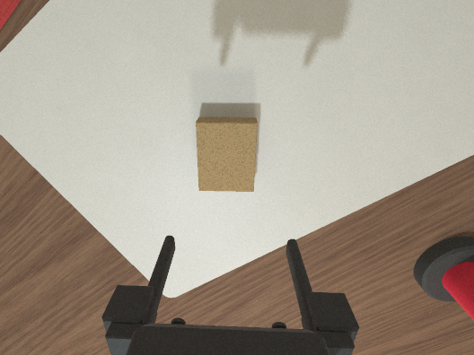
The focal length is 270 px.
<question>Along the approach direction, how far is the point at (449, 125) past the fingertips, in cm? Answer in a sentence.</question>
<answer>The remaining forward travel before the fingers are even with the point at (449, 125) is 16.0 cm.</answer>
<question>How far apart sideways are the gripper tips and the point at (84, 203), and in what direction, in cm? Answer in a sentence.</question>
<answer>Centering the tool tip on the point at (84, 203) calls for a sideways translation of 18.0 cm to the left.</answer>
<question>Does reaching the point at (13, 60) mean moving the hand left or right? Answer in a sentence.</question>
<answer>Relative to the end effector, the point at (13, 60) falls on the left.</answer>
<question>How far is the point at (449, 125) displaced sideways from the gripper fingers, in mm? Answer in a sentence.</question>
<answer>The left/right gap between the gripper fingers and the point at (449, 125) measures 216 mm to the right.</answer>
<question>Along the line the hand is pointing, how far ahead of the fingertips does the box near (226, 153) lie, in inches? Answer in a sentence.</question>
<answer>Along where the gripper points, the separation between its tips and the box near (226, 153) is 5.3 in.</answer>
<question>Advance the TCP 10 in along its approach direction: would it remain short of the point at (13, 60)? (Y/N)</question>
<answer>N.</answer>
